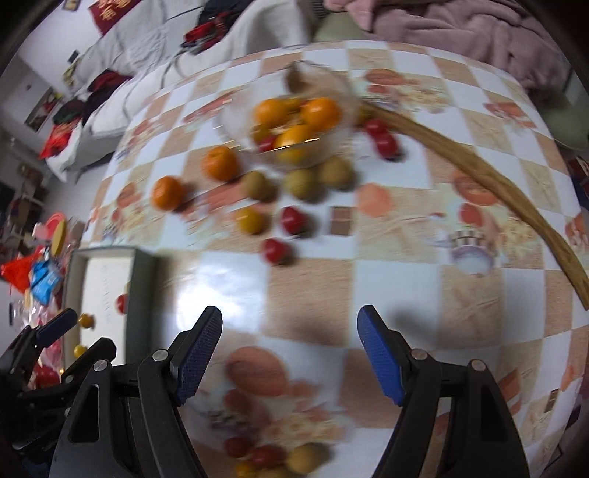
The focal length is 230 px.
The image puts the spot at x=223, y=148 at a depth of 19.2 centimeters.
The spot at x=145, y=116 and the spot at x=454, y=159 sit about 52.1 centimeters from each other.
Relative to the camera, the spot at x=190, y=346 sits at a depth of 7.8 centimeters.
